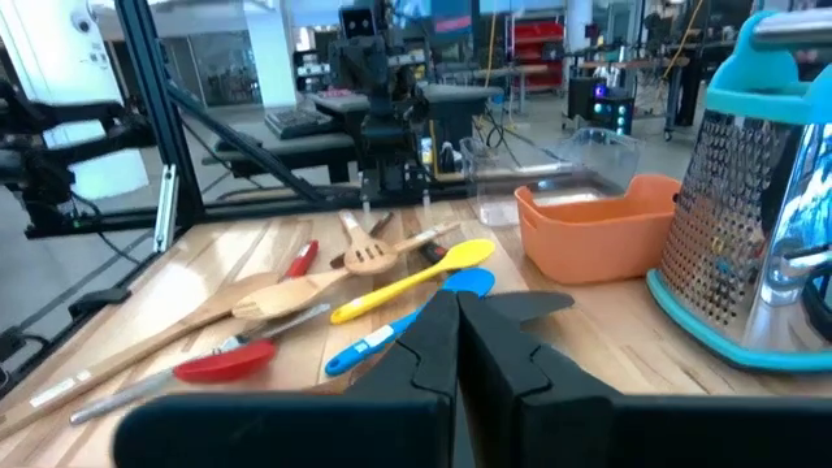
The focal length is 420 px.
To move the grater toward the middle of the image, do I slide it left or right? left
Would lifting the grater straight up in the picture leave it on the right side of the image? yes
